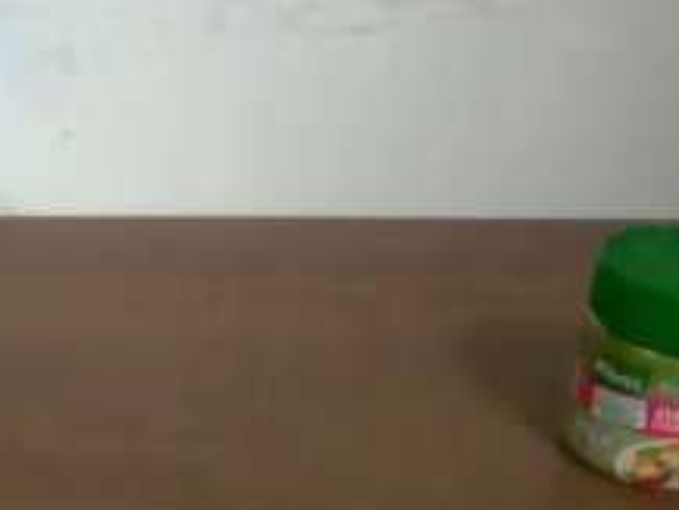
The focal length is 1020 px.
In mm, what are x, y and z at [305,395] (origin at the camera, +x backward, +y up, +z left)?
(-451, -63, 17)

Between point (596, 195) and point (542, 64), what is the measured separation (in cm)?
9.1

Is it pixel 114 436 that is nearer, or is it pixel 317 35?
pixel 114 436

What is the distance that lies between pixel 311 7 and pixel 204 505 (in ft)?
1.025

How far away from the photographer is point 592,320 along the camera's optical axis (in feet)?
1.319

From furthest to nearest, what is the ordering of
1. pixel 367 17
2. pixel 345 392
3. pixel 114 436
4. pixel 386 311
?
pixel 367 17, pixel 386 311, pixel 345 392, pixel 114 436

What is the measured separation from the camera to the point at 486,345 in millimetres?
501

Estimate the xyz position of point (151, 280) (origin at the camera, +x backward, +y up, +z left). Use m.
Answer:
(-0.541, -0.014, 0.102)

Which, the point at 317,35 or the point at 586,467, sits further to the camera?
the point at 317,35

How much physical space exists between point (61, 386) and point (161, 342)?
0.059 metres

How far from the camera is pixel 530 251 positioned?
604mm

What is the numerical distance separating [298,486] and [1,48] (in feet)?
1.069

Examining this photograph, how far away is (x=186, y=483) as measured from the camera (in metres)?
0.385

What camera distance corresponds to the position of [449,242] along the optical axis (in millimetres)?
611

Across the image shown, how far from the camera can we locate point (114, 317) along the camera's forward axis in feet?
1.647

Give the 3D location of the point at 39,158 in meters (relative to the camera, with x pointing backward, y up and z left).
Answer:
(-0.597, 0.059, 0.181)

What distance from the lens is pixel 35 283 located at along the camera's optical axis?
0.529 meters

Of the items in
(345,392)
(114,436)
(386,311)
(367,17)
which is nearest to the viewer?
(114,436)

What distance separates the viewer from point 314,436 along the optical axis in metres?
0.422

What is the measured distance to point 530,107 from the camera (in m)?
0.622

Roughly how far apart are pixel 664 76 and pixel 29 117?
36.6 cm

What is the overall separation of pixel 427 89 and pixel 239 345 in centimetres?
20.9

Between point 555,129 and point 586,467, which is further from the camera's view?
point 555,129
